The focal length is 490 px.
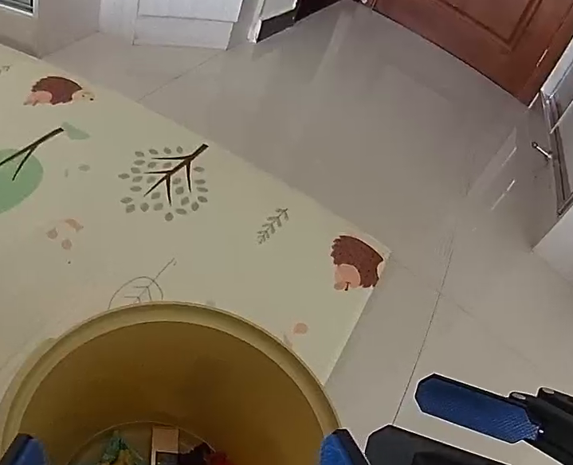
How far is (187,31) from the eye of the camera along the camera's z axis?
1.300m

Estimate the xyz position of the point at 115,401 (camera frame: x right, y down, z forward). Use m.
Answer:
(-0.188, 0.186, 0.496)

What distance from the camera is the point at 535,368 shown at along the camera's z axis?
97.5cm

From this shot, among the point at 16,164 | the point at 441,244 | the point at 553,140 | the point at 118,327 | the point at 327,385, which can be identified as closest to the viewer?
the point at 118,327

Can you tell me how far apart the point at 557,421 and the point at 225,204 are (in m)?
0.797

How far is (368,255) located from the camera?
0.973 metres

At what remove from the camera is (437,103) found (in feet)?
5.488

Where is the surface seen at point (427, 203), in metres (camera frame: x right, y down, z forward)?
(0.357, -0.081, 1.206)

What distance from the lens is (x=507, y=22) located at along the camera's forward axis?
1.944 m

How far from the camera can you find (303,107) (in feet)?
4.242

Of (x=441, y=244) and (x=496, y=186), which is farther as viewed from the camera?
(x=496, y=186)

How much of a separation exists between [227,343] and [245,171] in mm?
618

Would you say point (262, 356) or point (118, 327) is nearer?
point (118, 327)

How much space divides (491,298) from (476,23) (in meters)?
1.536

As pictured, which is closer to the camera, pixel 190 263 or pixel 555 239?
pixel 190 263

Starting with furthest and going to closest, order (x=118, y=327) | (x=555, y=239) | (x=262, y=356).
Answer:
(x=555, y=239)
(x=262, y=356)
(x=118, y=327)

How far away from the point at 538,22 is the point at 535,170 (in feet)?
2.621

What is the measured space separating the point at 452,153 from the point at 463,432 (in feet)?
2.967

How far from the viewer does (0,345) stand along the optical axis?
59.0cm

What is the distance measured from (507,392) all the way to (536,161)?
1087mm

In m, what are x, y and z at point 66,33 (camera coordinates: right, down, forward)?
(-0.557, -0.565, 1.163)

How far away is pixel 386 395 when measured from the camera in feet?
2.575

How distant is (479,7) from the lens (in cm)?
196.5
